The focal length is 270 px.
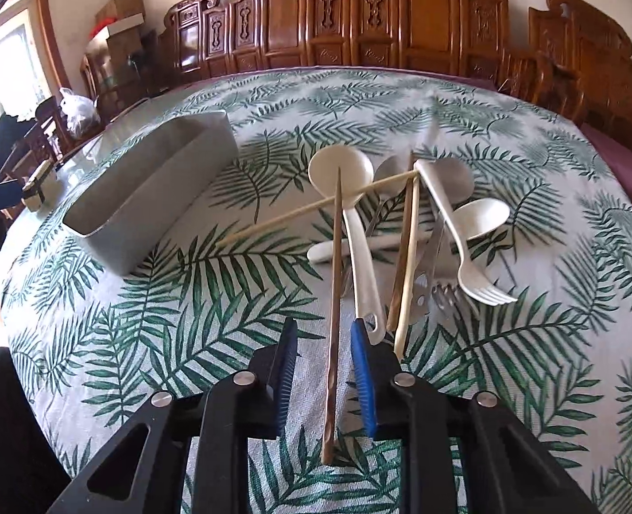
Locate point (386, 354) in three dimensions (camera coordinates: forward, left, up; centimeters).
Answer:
(9.0, -2.5, -3.5)

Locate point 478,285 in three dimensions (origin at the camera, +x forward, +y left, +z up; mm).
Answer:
(151, -103, -18)

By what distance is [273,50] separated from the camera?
3.553ft

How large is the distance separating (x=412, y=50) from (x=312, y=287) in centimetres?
119.4

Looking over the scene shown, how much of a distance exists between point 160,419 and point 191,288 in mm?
135

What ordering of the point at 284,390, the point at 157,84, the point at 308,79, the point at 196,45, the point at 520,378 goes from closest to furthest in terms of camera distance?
the point at 284,390
the point at 520,378
the point at 308,79
the point at 196,45
the point at 157,84

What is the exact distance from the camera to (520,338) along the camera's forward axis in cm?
12.7

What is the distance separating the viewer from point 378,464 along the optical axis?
100 mm

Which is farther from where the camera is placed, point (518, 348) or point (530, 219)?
point (530, 219)

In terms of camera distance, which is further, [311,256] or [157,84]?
[157,84]

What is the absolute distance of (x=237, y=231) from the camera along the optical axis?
0.213 m

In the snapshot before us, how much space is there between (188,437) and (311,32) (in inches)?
56.31

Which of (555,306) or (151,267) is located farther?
(151,267)

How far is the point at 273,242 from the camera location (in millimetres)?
200

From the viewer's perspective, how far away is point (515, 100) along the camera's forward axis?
38.9cm

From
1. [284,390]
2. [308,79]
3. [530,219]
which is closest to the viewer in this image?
[284,390]

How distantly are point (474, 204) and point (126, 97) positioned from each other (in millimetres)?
1982

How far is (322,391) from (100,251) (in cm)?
20.0

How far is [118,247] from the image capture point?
0.590ft

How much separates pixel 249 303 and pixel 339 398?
8.1 cm

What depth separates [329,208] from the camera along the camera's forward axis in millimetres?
215

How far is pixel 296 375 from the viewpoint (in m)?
0.136

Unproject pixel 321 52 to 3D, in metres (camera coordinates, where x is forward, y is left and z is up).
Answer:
(1.012, -0.019, 0.956)
